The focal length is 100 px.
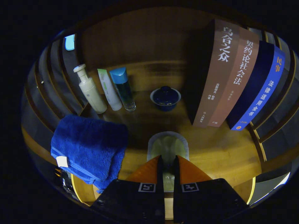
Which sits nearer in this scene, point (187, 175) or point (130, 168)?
point (187, 175)

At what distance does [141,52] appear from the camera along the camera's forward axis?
240 mm

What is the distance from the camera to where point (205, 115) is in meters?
0.188

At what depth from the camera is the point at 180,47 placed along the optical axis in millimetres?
214

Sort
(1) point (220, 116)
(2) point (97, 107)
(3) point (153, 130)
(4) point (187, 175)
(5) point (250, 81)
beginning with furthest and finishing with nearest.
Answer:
(2) point (97, 107), (3) point (153, 130), (1) point (220, 116), (5) point (250, 81), (4) point (187, 175)

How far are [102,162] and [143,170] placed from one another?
0.093m

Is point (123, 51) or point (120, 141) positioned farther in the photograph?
point (123, 51)

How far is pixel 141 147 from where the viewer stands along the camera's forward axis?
0.208m

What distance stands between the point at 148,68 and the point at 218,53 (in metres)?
0.221

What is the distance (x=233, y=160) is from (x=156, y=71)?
0.340 m

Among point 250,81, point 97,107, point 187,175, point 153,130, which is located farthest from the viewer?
point 97,107

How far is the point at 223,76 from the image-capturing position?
0.112 m

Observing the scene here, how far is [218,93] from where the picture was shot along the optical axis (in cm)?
13.9

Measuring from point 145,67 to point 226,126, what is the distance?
29.8 cm

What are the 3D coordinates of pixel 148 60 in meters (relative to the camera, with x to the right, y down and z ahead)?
(-0.010, -0.170, 0.261)

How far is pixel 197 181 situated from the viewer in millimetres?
58

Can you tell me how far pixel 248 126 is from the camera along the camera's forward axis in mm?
181

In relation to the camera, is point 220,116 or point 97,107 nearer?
point 220,116

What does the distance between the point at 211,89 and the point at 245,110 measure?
0.338 ft

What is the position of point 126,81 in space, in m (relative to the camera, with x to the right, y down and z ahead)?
(-0.056, -0.078, 0.223)

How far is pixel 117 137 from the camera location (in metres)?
0.181

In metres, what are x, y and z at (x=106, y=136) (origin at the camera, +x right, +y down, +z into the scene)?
(-0.083, 0.050, 0.175)

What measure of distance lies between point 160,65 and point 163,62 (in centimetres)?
1.5
